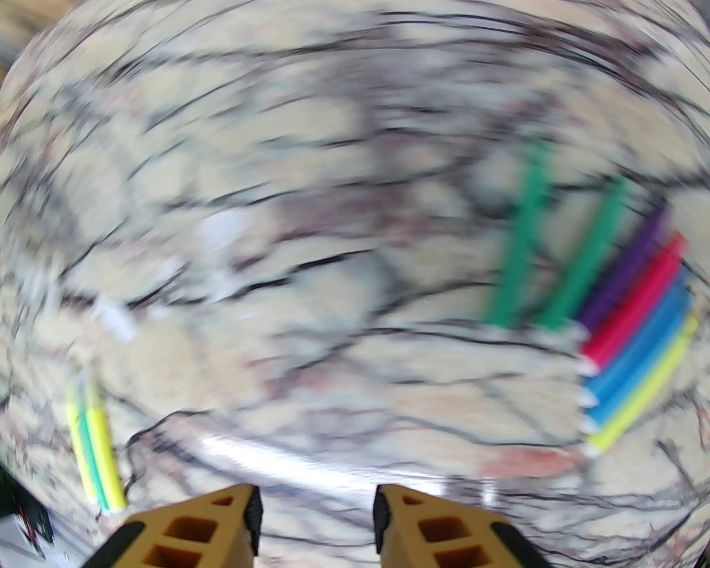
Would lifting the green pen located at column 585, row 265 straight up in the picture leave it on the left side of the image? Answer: No
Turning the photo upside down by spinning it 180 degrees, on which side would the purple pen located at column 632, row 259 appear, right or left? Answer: Left
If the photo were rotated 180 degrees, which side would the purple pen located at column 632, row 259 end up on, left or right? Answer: Left
